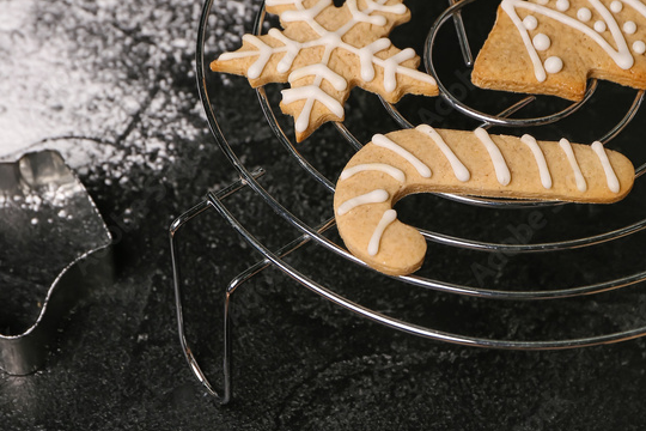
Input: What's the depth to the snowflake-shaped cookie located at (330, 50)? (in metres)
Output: about 0.508 m
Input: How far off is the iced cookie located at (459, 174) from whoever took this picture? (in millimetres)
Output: about 483 mm
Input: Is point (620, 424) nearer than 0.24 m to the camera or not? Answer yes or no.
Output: no
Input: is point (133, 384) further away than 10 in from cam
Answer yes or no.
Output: yes
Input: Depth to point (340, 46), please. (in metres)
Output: about 0.508 m
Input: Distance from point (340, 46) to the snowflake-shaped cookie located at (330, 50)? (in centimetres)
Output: about 0.3 cm
